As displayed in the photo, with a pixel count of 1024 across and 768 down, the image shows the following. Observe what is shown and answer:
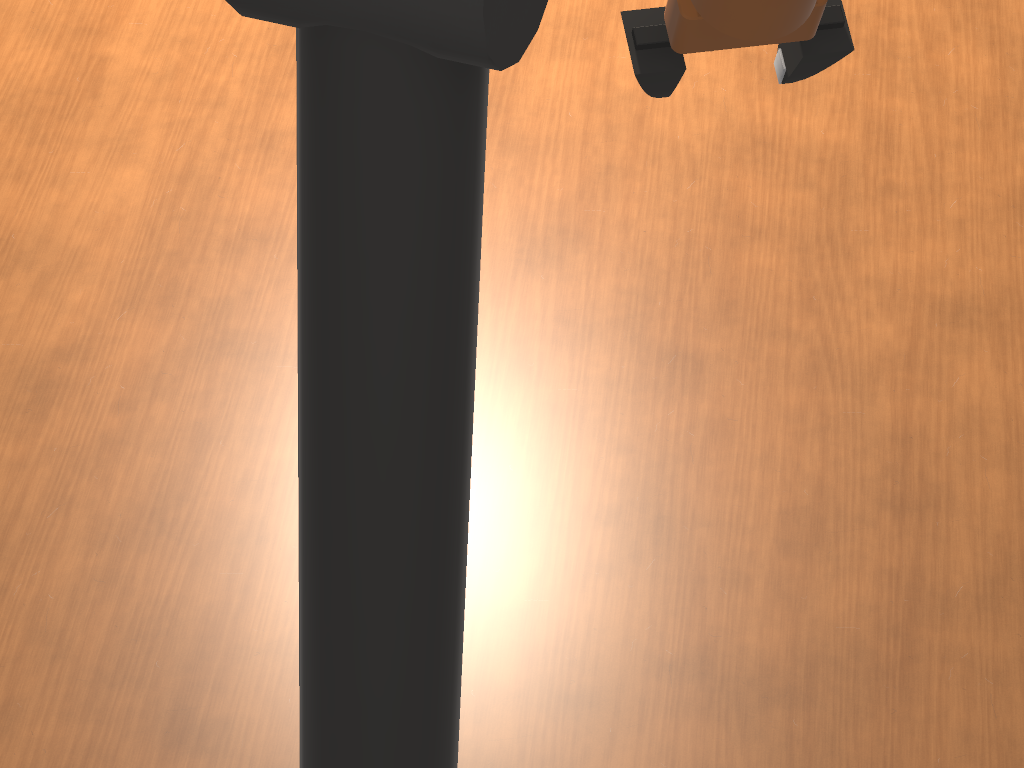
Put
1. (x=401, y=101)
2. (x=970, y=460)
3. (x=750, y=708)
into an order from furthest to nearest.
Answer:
(x=970, y=460) > (x=750, y=708) > (x=401, y=101)

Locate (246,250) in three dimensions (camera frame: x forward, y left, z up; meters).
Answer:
(1.733, 0.182, 0.092)

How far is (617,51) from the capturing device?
1.903m

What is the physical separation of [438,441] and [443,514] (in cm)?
3.5

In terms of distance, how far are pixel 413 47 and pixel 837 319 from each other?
0.941m

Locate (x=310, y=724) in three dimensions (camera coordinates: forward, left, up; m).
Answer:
(0.959, 0.077, -0.129)

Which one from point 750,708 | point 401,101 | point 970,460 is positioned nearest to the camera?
point 401,101

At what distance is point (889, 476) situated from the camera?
1573mm

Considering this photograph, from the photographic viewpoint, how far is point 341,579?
0.903 m

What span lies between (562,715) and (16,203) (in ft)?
1.953

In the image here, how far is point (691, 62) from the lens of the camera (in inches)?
74.53

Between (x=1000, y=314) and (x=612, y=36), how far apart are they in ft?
1.328

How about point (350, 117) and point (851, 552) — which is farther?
point (851, 552)

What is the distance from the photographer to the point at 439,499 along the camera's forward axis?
34.90 inches

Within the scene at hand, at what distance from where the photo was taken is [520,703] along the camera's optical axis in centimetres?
144.0

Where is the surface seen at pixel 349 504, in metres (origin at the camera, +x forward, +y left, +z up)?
(0.881, 0.057, -0.042)

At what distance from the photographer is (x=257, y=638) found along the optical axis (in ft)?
4.841

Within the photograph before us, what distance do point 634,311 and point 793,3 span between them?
50.4 centimetres

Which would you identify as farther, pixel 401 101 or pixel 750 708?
pixel 750 708

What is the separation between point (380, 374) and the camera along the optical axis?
2.776ft

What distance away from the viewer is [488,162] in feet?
5.920

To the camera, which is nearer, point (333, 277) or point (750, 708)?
point (333, 277)
